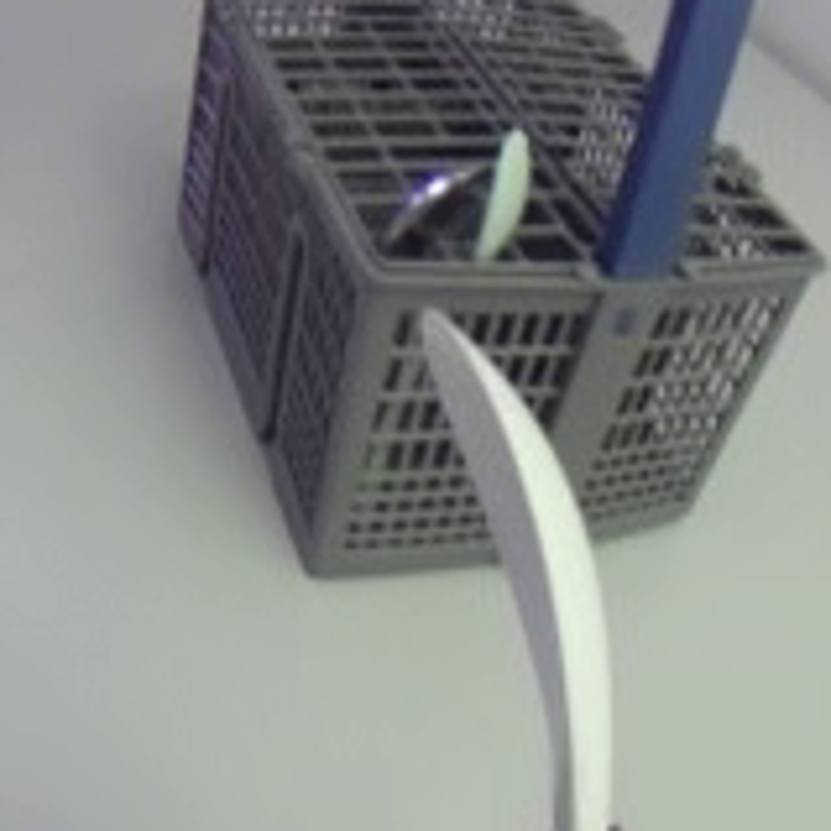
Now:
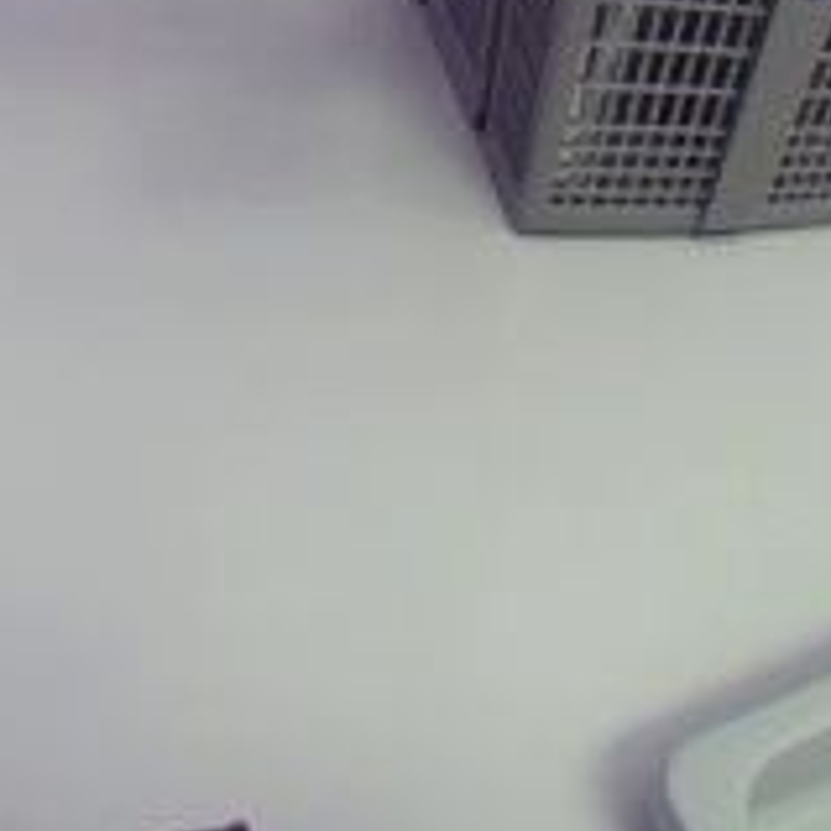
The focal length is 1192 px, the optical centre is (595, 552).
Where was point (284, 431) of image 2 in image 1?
[64, 810]
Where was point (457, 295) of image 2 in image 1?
[242, 641]
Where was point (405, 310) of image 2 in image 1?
[187, 662]
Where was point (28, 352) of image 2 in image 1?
out of view
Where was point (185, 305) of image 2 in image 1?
out of view
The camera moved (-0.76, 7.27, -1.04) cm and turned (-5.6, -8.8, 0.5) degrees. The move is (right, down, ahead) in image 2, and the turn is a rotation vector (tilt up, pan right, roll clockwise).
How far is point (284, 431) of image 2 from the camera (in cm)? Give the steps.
In image 1: (64, 810)
Lens distortion: too large to triangulate
Depth ≈ 31.8 cm
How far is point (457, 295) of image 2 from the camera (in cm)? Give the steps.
In image 1: (242, 641)
Lens distortion: too large to triangulate
Depth ≈ 36.1 cm
